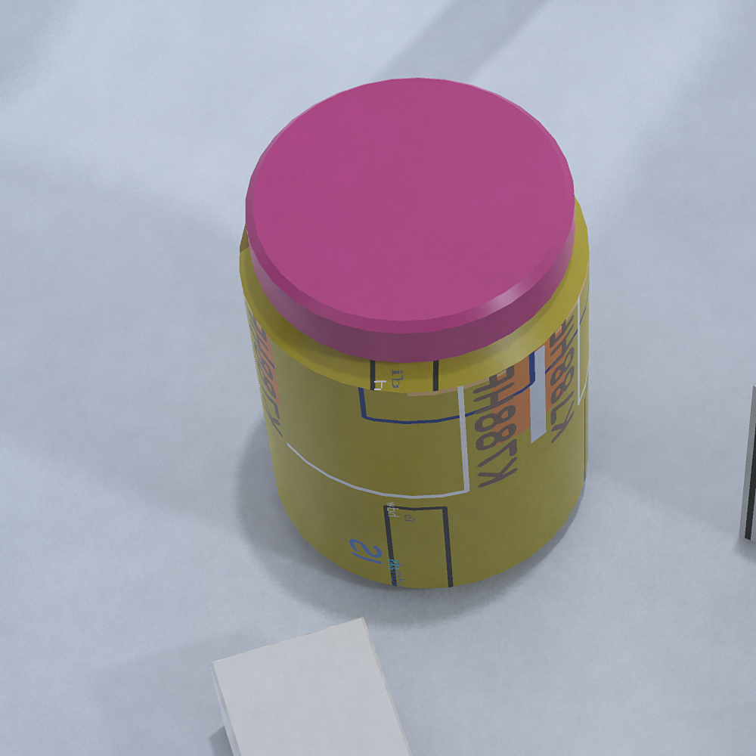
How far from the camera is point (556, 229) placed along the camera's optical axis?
58.4cm

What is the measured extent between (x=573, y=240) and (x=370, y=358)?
5.6 cm

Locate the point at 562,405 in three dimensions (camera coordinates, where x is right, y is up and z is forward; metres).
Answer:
(0.044, -0.007, 0.619)

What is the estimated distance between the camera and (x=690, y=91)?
0.753 meters

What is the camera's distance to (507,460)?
0.617 m

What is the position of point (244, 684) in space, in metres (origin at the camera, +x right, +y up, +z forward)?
(-0.031, -0.072, 0.612)

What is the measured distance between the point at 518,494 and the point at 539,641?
0.042m

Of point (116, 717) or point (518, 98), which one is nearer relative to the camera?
point (116, 717)

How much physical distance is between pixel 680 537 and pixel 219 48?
0.216m

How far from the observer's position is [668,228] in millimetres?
724

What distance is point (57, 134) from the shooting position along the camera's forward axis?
29.87 inches

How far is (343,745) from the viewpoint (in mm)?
601

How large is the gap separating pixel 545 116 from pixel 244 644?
0.626 ft

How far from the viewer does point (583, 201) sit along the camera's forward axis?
73.2 centimetres

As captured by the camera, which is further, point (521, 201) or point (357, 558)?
point (357, 558)

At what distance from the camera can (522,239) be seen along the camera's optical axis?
1.912ft
